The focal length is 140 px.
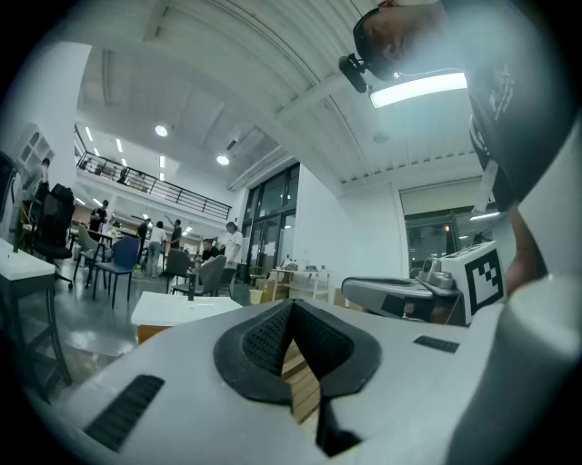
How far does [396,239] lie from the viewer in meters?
1.98

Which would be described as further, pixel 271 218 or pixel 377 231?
pixel 271 218

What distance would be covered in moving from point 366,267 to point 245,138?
16.634 ft

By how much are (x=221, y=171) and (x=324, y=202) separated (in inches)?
203.20

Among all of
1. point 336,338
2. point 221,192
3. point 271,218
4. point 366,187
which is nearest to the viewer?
point 336,338

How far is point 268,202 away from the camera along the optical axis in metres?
5.17

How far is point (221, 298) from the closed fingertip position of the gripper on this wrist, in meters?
1.07

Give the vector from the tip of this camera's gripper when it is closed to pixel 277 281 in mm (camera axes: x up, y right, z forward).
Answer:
(-1027, -274, 2716)

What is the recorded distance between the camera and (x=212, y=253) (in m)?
2.74

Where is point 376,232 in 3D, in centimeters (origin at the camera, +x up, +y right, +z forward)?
(-2.3, 155.5, 225.4)

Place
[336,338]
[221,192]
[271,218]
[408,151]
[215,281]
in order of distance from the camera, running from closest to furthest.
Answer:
[336,338] → [215,281] → [408,151] → [271,218] → [221,192]

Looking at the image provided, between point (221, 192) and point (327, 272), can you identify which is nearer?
point (327, 272)

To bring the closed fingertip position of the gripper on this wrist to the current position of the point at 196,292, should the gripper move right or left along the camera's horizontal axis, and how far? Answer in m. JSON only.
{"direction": "left", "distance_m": 0.894}

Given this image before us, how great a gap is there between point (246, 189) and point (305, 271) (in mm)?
5321

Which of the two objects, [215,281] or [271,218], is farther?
[271,218]

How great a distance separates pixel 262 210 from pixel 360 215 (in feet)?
12.35

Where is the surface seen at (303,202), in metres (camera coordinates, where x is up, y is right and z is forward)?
(0.744, 0.347, 3.601)

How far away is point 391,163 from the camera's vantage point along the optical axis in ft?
6.85

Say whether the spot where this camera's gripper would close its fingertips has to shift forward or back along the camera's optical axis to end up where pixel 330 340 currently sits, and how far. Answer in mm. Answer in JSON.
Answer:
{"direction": "back", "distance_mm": 49}

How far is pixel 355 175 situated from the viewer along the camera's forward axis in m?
2.59

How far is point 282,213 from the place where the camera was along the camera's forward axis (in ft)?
14.49

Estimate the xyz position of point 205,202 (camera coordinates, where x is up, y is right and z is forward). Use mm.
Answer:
(1310, -3831, 5613)

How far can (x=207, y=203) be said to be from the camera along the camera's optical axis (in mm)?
5683

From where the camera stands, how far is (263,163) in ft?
16.13

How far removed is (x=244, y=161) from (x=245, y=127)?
5.343 ft

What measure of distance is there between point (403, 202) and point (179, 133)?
672.4 centimetres

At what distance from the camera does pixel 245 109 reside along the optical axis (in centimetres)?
119.6
